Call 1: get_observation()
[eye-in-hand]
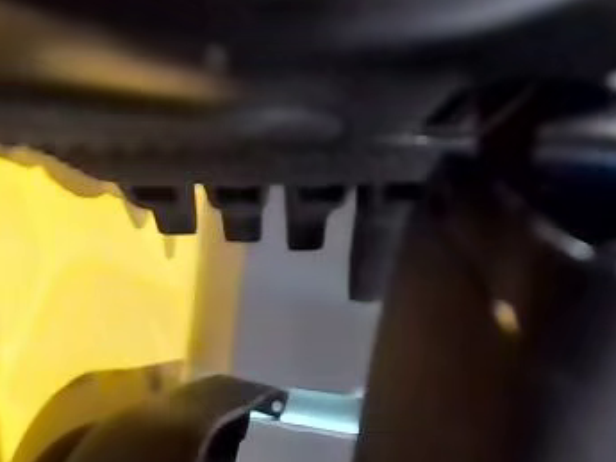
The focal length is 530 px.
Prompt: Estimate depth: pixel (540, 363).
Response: 4.5 cm.

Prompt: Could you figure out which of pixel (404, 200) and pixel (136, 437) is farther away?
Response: Pixel (136, 437).

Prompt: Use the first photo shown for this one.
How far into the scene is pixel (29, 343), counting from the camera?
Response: 13.8 cm.

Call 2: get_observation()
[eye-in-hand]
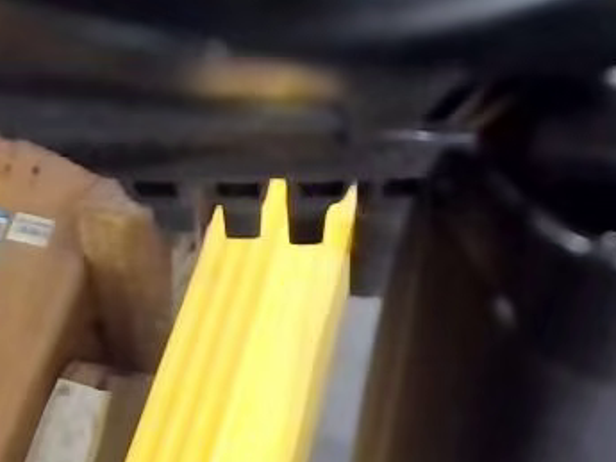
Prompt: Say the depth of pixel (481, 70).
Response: 5.0 cm.

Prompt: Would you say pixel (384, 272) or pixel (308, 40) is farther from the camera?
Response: Pixel (384, 272).

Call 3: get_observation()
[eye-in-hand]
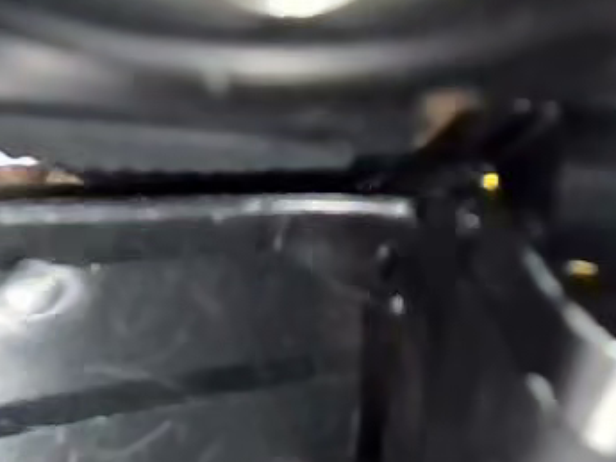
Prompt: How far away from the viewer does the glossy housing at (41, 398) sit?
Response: 6.0 cm.

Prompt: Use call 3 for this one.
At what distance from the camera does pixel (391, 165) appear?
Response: 6.2 cm.

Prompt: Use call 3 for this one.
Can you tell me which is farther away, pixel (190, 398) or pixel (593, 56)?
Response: Pixel (190, 398).

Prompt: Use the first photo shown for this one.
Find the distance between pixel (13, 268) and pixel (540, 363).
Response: 12.6 cm.

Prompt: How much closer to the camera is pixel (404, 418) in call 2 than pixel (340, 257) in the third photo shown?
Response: 2.0 cm.

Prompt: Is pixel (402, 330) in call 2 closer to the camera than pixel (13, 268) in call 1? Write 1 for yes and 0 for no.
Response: 1

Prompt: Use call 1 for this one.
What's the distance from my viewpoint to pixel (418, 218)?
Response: 6.3 cm.

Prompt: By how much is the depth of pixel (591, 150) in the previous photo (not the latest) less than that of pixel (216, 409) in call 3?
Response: 2.5 cm.

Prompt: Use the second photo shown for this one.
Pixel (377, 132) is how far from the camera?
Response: 5.8 cm.

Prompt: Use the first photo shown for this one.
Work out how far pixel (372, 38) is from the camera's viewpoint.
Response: 4.6 cm.

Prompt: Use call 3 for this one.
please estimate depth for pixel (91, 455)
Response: 6.3 cm.

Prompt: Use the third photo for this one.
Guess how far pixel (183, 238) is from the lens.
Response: 6.0 cm.

